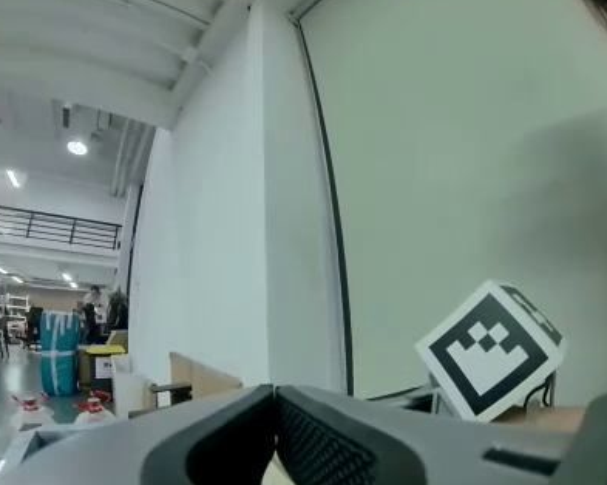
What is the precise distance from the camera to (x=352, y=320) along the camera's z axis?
54.6cm

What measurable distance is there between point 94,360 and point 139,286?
0.951 m

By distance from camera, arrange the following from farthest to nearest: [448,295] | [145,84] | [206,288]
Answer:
[145,84] → [206,288] → [448,295]

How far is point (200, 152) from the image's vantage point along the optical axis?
1039mm

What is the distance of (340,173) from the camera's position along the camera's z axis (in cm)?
66.9

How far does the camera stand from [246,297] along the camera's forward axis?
0.463 meters

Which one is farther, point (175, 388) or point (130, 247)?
point (130, 247)

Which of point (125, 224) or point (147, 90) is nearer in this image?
point (147, 90)

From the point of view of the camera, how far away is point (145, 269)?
1515 millimetres

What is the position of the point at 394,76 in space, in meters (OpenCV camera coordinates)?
(0.271, -0.486, 0.606)

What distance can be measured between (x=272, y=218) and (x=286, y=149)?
0.225 m

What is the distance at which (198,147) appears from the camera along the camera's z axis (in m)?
1.074

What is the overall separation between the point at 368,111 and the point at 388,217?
13.20 inches

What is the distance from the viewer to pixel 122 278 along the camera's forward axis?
14.061ft

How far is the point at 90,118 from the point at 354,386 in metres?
6.371

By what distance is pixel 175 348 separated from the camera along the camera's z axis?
814 mm

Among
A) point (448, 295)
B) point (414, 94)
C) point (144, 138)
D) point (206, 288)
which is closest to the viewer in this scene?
point (448, 295)

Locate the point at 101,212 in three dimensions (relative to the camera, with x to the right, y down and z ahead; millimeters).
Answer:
(-5086, -932, 4683)

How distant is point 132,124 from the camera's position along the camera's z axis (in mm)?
3995

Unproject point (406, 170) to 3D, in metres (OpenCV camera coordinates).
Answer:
(0.246, -0.173, 0.537)

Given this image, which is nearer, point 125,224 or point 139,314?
point 139,314

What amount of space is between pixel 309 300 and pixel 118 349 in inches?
94.90

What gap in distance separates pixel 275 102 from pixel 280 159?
0.210 meters
